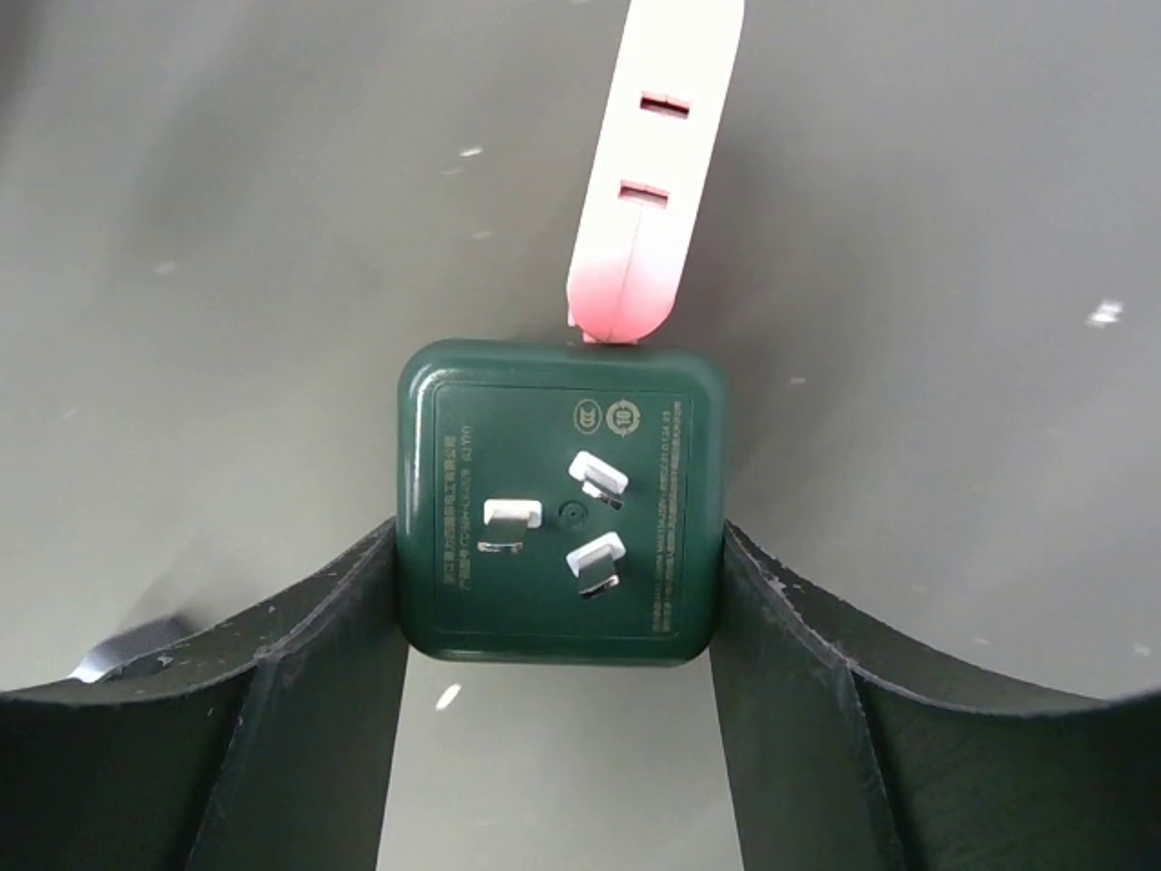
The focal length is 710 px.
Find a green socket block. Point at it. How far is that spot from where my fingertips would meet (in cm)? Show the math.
Where the fingertips would meet: pixel (562, 538), depth ≈ 14.9 cm
Green socket block: pixel (565, 499), depth ≈ 11.9 cm
Forward = object depth − fingertip depth = 11.9 − 14.9 = -3.0 cm
Right of the fingertips ≈ 0.1 cm
Down from the fingertips ≈ -1.0 cm
Distance = √(forward² + right² + down²) = √((-3.0)² + 0.1² + (-1.0)²) = 3.2 cm
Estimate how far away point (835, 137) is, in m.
0.17
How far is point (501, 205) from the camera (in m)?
0.18
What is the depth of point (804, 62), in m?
0.17
